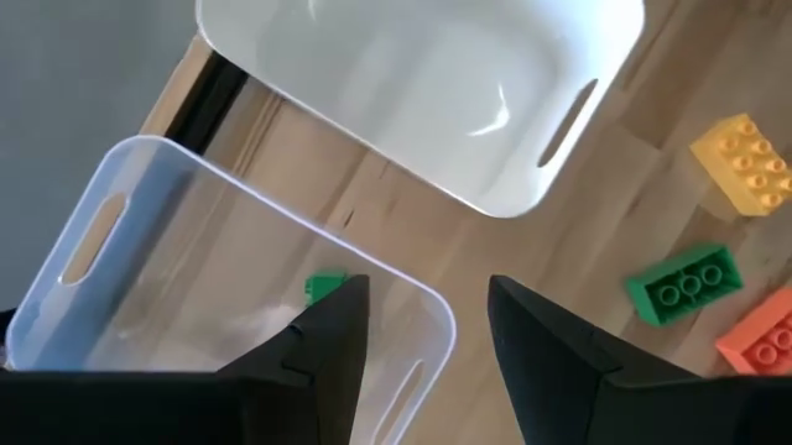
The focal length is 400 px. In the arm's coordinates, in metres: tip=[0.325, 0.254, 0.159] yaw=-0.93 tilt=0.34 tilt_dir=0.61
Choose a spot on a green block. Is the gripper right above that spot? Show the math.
Green block: at (683, 283)
Where the gripper would land: (411, 252)
Offset right in the picture ≈ 0.190 m
Offset up in the picture ≈ -0.022 m
Picture right, in the arm's axes = (cos(yaw), sin(yaw)) = (cos(-0.93), sin(-0.93)) = (0.598, -0.802)
Picture up, in the arm's axes = (-sin(yaw), cos(yaw)) = (0.802, 0.598)
Move = offset right × picture right + offset up × picture up = 0.190 × (0.598, -0.802) + (-0.022) × (0.802, 0.598) = (0.096, -0.166) m
Goal = tip + move = (0.325, 0.254) + (0.096, -0.166) = (0.421, 0.088) m
Distance to move = √(0.096² + (-0.166)²) = 0.192 m
Lined up (within 0.02 m)? 0.192 ≥ 0.02, so no
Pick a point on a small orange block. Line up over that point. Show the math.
Small orange block: at (755, 346)
Where the gripper would land: (411, 252)
Offset right in the picture ≈ 0.236 m
Offset up in the picture ≈ -0.065 m
Picture right, in the arm's axes = (cos(yaw), sin(yaw)) = (cos(-0.93), sin(-0.93)) = (0.598, -0.802)
Picture up, in the arm's axes = (-sin(yaw), cos(yaw)) = (0.802, 0.598)
Move = offset right × picture right + offset up × picture up = 0.236 × (0.598, -0.802) + (-0.065) × (0.802, 0.598) = (0.089, -0.228) m
Goal = tip + move = (0.325, 0.254) + (0.089, -0.228) = (0.414, 0.026) m
Distance to move = √(0.089² + (-0.228)²) = 0.245 m
Already lined up (within 0.02 m)? 0.245 ≥ 0.02, so no
